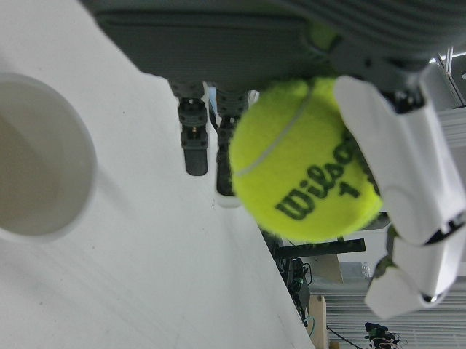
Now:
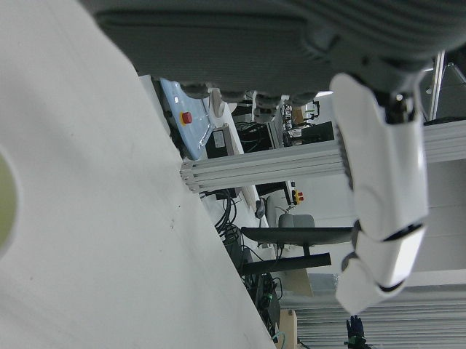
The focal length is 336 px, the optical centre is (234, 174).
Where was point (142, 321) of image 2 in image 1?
[188, 297]
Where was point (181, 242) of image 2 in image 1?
[222, 222]
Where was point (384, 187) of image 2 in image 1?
moved
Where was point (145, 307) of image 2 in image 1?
[191, 284]
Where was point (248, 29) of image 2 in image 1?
on the gripper
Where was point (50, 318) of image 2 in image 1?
[110, 288]
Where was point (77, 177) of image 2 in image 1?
[131, 151]
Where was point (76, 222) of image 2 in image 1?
[131, 196]
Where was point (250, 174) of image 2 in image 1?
hidden
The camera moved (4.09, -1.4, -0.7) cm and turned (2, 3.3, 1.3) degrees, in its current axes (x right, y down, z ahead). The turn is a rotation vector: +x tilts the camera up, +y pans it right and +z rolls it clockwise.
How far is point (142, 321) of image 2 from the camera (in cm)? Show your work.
Match in image 1: (188, 297)
Lens distortion: small
With the camera's turn undone = (188, 297) rotated by (-2, -3.3, -1.3) degrees = (170, 313)
Disparity in x = 170 - 142 = 28 px
Pixels from centre = 170 - 234 = -64 px
Depth = (focal length * move right - pixels from centre * move ahead) / disparity = (336 * 4.09 - (-64) * (-0.7)) / 28 = (1374.24 - 44.8) / 28 = 1329.44 / 28 = 47.5 cm
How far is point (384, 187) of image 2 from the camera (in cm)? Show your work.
Match in image 1: it moved, so can't triangulate
Depth by eye: about 9.8 cm
